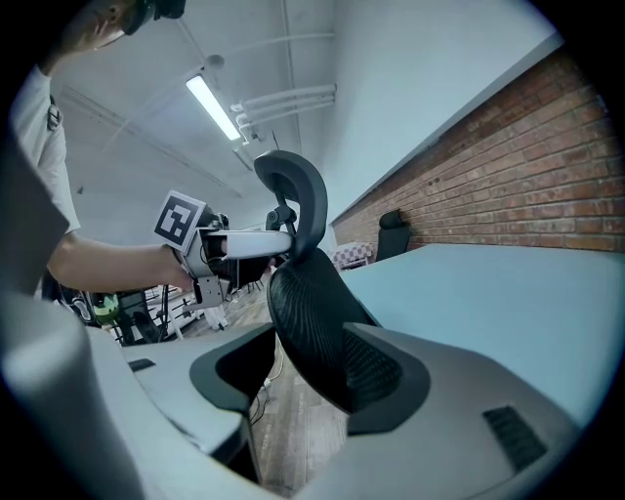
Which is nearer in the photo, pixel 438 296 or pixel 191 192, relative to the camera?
pixel 438 296

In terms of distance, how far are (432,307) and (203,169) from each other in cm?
411.3

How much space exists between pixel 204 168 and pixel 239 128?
6.493 ft

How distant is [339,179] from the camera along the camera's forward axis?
2.245 metres

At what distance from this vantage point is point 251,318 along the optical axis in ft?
6.910

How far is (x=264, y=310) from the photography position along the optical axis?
2.373 metres

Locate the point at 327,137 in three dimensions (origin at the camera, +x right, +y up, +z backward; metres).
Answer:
(0.238, 1.892, -2.080)

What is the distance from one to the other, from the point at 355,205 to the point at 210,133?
8.984ft

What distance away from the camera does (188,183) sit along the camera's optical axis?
2961mm

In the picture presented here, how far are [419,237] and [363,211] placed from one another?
3.515ft

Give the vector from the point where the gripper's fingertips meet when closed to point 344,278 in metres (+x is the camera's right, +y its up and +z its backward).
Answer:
(0.172, -0.086, -0.666)

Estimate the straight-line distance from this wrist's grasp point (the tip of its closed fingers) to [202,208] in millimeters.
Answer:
157

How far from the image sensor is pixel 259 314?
86.33 inches

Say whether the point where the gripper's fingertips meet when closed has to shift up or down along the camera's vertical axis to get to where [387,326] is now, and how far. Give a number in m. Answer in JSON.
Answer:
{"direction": "down", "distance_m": 0.118}

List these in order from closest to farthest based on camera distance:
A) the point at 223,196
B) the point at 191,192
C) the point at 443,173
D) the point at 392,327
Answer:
1. the point at 392,327
2. the point at 443,173
3. the point at 191,192
4. the point at 223,196

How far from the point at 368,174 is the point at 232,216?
193.02 inches

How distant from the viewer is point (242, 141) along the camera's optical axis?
5.788 feet

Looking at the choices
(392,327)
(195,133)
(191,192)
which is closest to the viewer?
(392,327)

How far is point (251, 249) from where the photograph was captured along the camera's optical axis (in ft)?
0.516

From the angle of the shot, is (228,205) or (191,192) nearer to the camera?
(191,192)

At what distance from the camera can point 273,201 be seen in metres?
4.692

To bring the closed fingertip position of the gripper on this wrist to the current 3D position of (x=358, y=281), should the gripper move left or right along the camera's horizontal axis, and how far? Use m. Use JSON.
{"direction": "right", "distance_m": 0.218}

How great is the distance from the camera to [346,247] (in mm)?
2126

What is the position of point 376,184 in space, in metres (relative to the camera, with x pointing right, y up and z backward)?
(0.617, 0.668, -1.314)

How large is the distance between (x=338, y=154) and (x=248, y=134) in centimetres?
130.3

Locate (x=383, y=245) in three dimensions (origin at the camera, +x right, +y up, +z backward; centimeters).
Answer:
(67.1, 6.7, -134.7)

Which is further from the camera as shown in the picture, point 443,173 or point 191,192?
point 191,192
